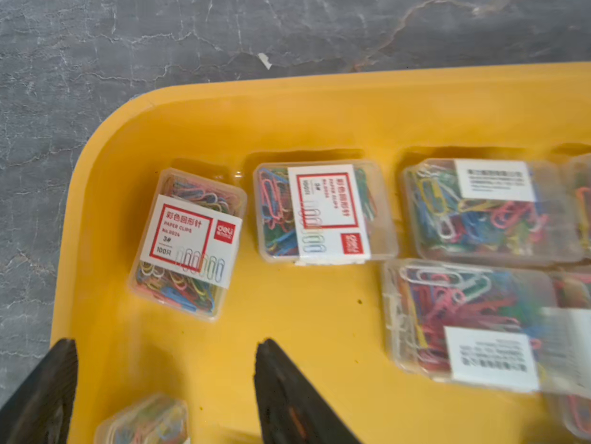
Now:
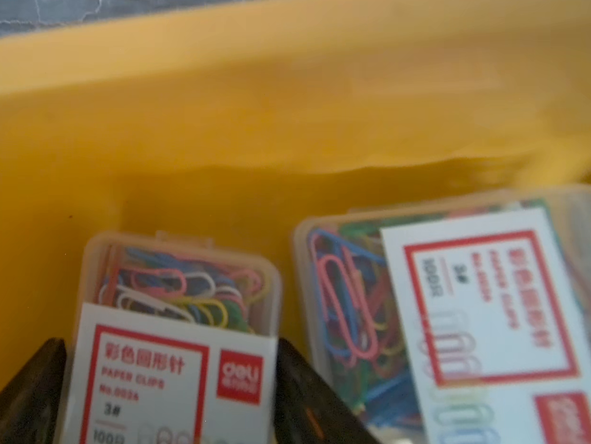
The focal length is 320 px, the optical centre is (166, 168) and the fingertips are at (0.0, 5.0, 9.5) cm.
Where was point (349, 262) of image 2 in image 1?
[274, 182]
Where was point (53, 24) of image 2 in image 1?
[140, 80]
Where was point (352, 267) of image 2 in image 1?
[275, 184]
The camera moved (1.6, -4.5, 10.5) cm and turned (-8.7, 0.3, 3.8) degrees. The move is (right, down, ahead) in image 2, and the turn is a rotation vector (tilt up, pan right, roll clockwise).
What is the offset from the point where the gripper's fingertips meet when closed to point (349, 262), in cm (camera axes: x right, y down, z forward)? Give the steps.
In image 1: (274, 182)
Lens distortion: small
Without the rotation = (274, 182) rotated by (8.7, -0.3, -3.8) degrees = (272, 126)
Parallax in y = 126 - 262 = -136 px
Pixels from centre = 126 - 168 = -42 px
Depth = (focal length * move down - pixels from centre * move ahead) / parallax = (320 * (-4.5) - (-42) * 10.5) / (-136) = (-1440 - (-441)) / (-136) = -999 / (-136) = 7.3 cm
Right of the camera: about 4.2 cm
Down from the camera: about 2.0 cm
From the fingertips = (right, down, depth) - fingertips = (4.2, 2.0, 7.3) - (0.0, 5.0, 9.5) = (4.2, -3.0, -2.2) cm
Between the fingers? no
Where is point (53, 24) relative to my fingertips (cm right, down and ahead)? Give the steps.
In image 1: (140, 80)
Lens distortion: small
Without the rotation = (140, 80) rotated by (8.7, -0.3, -3.8) degrees = (129, 27)
Parallax in x = 129 - 53 = 76 px
Pixels from centre = 129 - 166 = -37 px
Depth = (focal length * move right - pixels from centre * move ahead) / parallax = (320 * 1.6 - (-37) * 10.5) / 76 = (512 - (-388.5)) / 76 = 900.5 / 76 = 11.8 cm
Right of the camera: about -4.2 cm
Down from the camera: about -5.0 cm
From the fingertips = (right, down, depth) - fingertips = (-4.2, -5.0, 11.8) - (0.0, 5.0, 9.5) = (-4.2, -10.0, 2.3) cm
Between the fingers? no
